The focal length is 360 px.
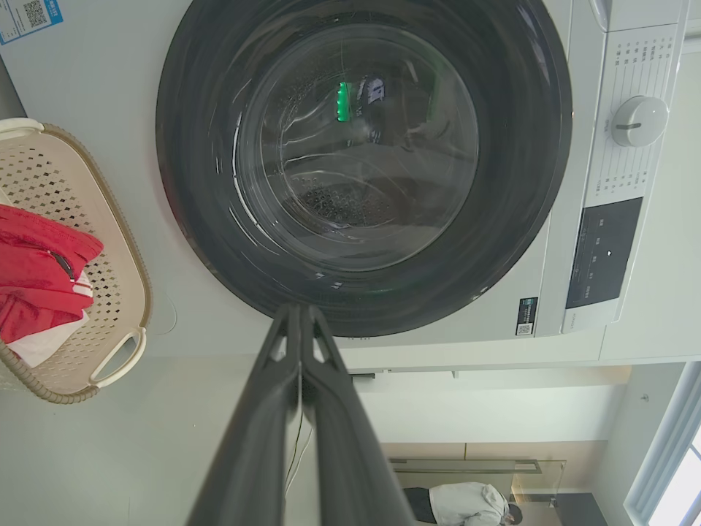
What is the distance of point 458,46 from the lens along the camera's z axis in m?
0.394

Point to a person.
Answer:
[469,505]

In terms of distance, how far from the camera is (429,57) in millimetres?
415

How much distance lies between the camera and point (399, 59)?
422 millimetres

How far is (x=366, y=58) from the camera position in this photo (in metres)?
0.427

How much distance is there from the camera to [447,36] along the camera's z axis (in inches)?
15.38

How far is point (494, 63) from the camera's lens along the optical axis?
386mm

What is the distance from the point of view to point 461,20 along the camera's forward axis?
14.64 inches

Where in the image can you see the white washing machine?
(130, 146)

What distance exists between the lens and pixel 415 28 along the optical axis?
39.4 centimetres
